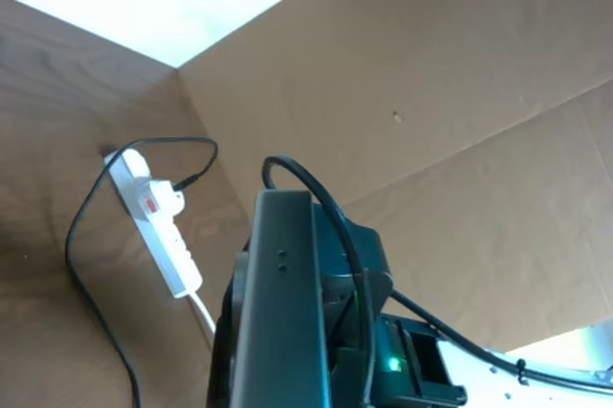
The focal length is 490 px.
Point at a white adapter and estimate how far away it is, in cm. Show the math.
Position in the image: (153, 201)
Endpoints: (127, 150), (199, 286)
Size in the image = √((199 - 127)² + (286 - 150)²) = 154 px
Physical size ≈ 20.4 cm
Depth = focal length · physical size / size in the image = 490 · 20.4 / 154 = 64.9 cm
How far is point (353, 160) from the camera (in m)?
1.01
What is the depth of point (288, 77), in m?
1.00
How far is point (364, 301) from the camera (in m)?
0.23
